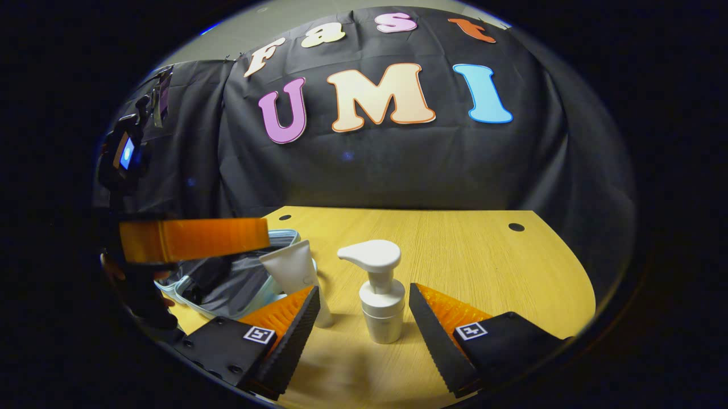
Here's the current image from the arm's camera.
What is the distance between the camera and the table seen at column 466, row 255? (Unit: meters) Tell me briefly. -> The depth of the table seen at column 466, row 255 is 0.350 m.
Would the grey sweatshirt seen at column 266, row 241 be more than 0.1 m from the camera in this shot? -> I don't see the grey sweatshirt anywhere in the frame.
